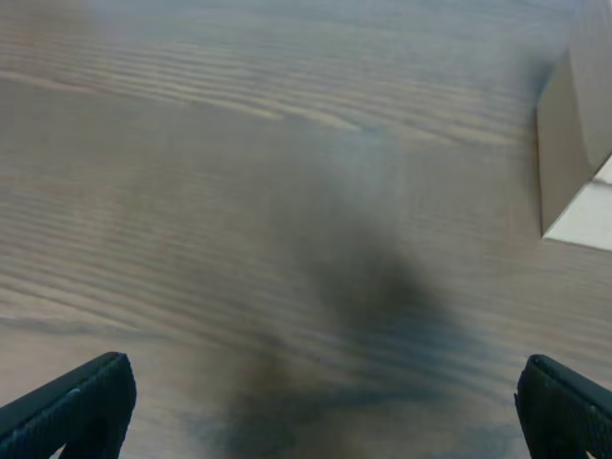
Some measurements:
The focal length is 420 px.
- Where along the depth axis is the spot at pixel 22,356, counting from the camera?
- about 22.5 centimeters
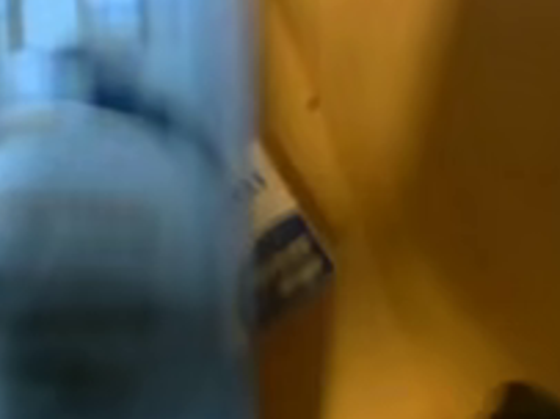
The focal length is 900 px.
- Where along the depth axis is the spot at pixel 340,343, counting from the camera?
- about 19.0 centimeters
